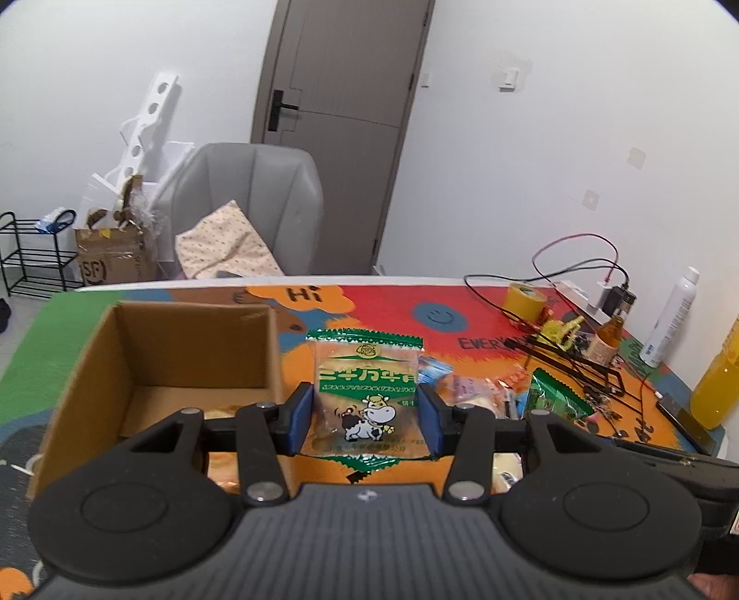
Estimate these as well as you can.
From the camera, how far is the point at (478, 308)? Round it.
about 61 cm
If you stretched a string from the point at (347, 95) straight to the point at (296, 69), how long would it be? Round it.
about 33 cm
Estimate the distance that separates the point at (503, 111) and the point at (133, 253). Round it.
about 178 cm
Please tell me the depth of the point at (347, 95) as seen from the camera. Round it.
about 166 cm
